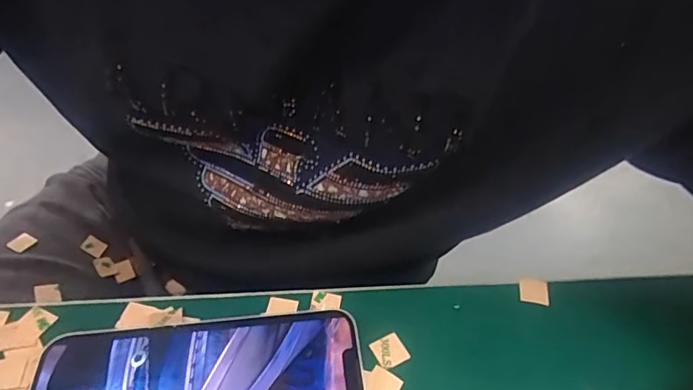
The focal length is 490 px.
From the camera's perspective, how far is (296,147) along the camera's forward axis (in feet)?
0.799

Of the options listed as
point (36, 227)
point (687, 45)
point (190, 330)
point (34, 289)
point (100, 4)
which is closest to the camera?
point (687, 45)

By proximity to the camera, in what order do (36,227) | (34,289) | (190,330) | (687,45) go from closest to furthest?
(687,45) < (190,330) < (34,289) < (36,227)

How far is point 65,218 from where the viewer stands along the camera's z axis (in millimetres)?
385

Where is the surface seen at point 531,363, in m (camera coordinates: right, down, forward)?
(0.092, 0.084, 0.243)

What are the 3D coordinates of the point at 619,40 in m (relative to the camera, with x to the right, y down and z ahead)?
(0.098, -0.056, 0.176)

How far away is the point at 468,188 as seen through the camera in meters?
0.225

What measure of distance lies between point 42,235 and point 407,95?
321 mm

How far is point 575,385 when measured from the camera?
0.769 feet

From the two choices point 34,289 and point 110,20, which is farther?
point 34,289

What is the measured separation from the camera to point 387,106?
0.198 m

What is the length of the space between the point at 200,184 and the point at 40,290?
16.1 centimetres

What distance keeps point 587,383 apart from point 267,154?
0.641ft

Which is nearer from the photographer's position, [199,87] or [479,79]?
[479,79]

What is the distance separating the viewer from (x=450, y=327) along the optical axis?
0.833 ft

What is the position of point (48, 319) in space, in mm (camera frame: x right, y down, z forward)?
(-148, 62, 241)

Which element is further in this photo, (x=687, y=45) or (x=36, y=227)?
(x=36, y=227)

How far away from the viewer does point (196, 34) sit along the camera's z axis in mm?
203

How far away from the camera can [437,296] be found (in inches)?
10.46

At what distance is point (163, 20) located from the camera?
20.6 centimetres

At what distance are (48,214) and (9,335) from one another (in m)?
0.176
